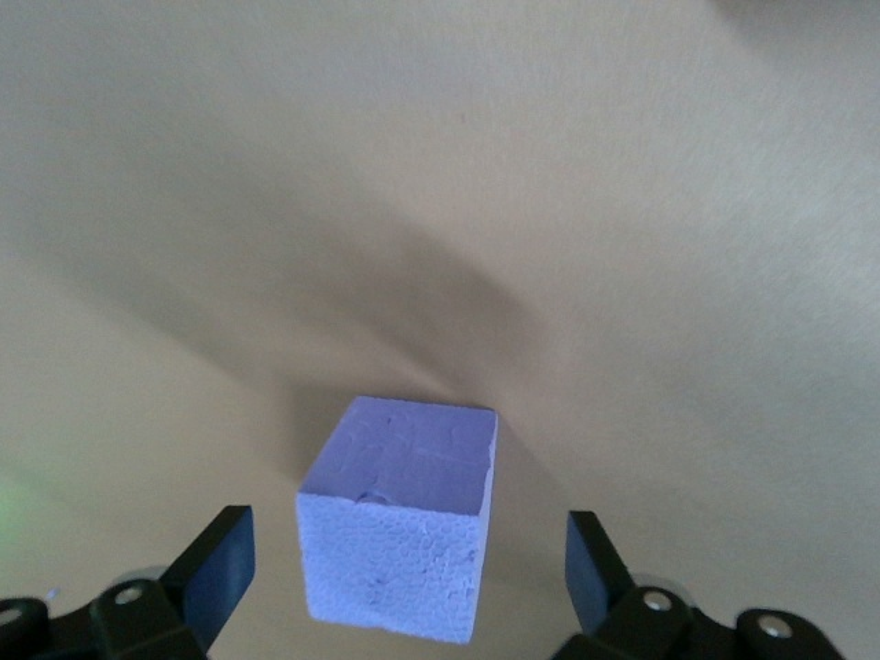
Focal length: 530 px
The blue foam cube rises 0.059 m from the tabletop.
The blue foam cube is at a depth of 0.165 m.
